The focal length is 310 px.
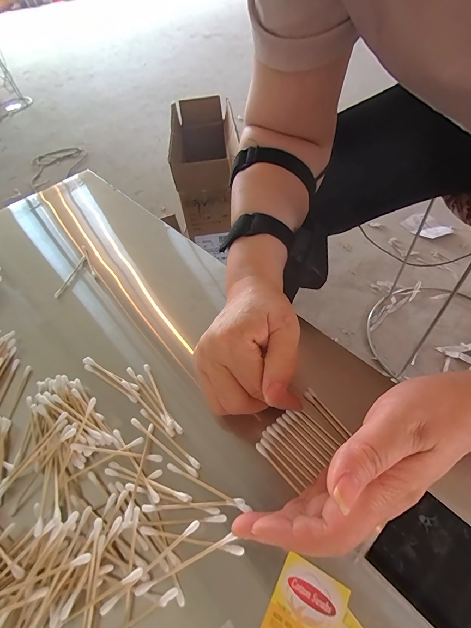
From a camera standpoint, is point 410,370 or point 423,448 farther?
point 410,370

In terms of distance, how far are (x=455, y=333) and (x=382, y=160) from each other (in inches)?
21.47

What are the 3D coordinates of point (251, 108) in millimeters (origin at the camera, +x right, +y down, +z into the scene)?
(17, -224, 337)

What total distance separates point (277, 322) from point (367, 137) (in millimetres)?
374

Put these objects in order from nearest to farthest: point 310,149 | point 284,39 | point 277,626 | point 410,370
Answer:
point 277,626 < point 284,39 < point 310,149 < point 410,370

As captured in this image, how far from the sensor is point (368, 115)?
0.435 metres

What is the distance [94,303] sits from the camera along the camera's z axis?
0.392 meters

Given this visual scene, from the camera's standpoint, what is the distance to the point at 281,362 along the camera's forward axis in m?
0.213

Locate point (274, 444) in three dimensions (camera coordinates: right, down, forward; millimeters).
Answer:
(30, 102, 241)

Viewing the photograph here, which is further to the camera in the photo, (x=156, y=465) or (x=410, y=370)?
(x=410, y=370)

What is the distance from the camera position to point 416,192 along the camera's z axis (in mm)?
459

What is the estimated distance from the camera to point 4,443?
26.5 centimetres

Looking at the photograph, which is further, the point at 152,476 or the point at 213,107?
the point at 213,107

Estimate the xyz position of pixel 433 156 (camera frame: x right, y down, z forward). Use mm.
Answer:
(286, -227, 446)

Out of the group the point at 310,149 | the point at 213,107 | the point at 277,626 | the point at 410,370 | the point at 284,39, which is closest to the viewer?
the point at 277,626

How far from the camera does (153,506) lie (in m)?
0.219

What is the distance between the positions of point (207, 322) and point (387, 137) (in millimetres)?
378

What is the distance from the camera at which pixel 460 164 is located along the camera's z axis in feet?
1.448

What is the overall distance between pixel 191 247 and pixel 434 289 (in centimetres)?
78.2

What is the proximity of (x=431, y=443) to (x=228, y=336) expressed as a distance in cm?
13.2

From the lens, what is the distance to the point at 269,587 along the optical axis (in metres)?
0.192

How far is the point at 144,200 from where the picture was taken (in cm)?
131.3

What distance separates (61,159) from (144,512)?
185.9cm
